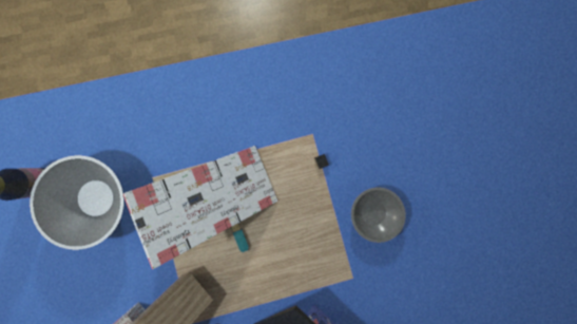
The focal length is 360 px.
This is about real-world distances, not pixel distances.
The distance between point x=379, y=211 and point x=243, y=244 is 9.8 inches.
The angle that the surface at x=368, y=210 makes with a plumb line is 89°.
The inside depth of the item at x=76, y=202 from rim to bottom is 2.7 inches.
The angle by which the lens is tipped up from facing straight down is 6°.
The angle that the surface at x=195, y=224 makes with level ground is 41°.
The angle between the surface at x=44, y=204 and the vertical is 27°.
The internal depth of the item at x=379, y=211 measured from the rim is 0.9 inches.
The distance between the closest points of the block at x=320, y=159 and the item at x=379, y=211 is 2.8 inches.
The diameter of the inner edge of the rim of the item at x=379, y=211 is 3.3 inches.
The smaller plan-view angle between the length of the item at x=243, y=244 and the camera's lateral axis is 68°.
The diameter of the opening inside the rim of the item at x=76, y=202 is 5.5 inches.
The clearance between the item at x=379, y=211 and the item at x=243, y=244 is 7.2 inches.
